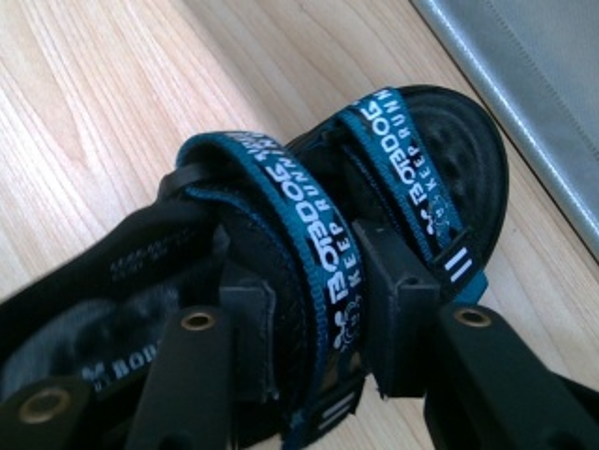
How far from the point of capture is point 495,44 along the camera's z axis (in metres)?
0.18

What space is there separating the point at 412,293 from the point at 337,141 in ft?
0.16

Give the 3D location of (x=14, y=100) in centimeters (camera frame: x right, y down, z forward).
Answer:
(-11.5, -5.0, 15.7)

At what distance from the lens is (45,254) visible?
0.15 meters

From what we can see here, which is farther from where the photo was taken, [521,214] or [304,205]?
[521,214]

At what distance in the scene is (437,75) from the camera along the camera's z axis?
18.0 cm

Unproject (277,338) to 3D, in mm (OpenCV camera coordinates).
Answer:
(-4, 22, 79)

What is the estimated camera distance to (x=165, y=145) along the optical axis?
16.2 cm

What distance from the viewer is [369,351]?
0.273ft

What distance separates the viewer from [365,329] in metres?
0.09

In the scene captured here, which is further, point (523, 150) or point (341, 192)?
point (523, 150)

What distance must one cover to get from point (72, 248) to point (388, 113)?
0.13 metres

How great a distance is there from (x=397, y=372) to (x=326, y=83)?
0.13m

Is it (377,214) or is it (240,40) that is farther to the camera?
(240,40)

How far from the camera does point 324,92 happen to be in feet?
0.57

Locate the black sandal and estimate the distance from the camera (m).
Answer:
[255,282], 0.076 m

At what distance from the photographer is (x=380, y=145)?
3.89 inches

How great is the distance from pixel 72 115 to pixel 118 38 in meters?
0.04
